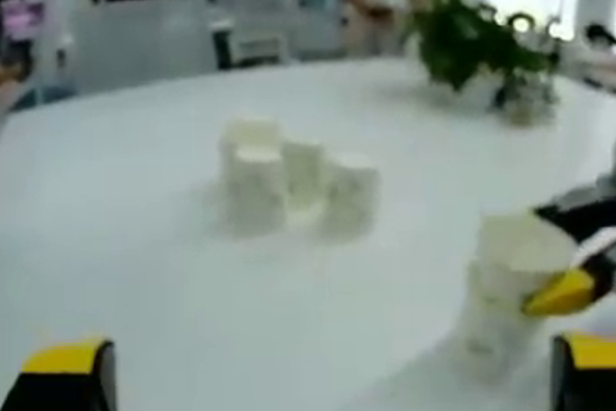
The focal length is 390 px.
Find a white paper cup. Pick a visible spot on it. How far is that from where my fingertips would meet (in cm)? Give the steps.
Where the fingertips would meet: pixel (312, 328), depth ≈ 12.4 cm
White paper cup: pixel (350, 173), depth ≈ 38.8 cm
Ahead = object depth - fingertip depth = 38.8 - 12.4 = 26.4 cm
Right of the fingertips ≈ 3.3 cm
Down from the fingertips ≈ -5.6 cm
Distance = √(ahead² + right² + down²) = √(26.4² + 3.3² + (-5.6)²) = 27.2 cm
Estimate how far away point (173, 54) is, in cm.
108.0
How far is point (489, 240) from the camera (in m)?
0.229
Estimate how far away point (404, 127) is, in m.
0.764
